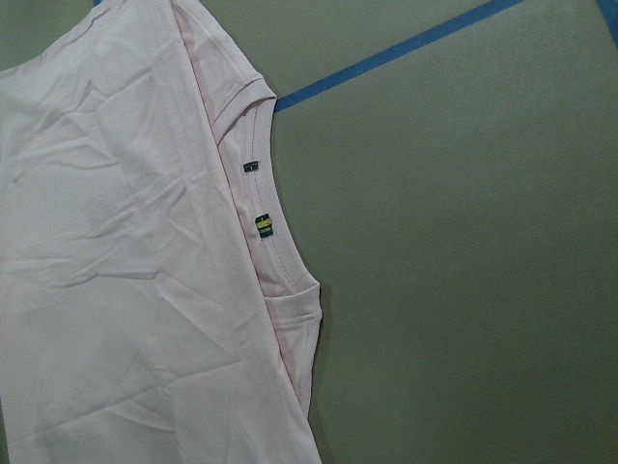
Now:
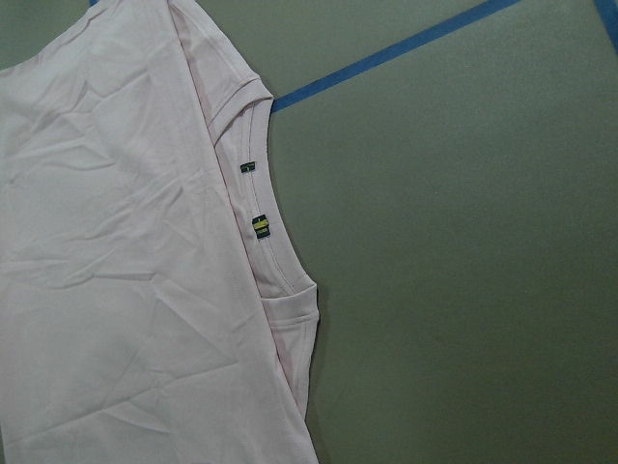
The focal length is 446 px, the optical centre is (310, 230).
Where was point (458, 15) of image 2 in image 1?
[461, 15]
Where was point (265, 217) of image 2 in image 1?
[268, 217]
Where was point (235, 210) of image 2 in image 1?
[238, 209]
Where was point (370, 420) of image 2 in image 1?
[373, 419]
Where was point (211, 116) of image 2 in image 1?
[215, 115]
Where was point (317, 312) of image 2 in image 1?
[319, 311]
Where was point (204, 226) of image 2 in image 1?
[207, 225]
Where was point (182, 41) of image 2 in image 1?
[186, 40]
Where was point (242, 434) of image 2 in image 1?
[245, 432]
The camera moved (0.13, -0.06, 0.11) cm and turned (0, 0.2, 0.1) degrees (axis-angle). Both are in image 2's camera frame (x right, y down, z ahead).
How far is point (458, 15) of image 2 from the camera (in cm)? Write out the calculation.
In image 1: (461, 15)
Lens distortion: small
Corrected for the turn = (461, 15) rotated by (0, -0.2, -0.1) degrees = (459, 15)
Disparity in x = 459 − 458 = 1 px, too small to triangulate
Estimated depth ≈ 30.6 cm
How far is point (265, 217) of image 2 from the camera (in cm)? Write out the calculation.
In image 1: (268, 217)
Lens distortion: small
Corrected for the turn = (268, 217) rotated by (0, -0.2, -0.1) degrees = (266, 217)
Disparity in x = 266 − 265 = 1 px, too small to triangulate
Estimated depth ≈ 34.4 cm
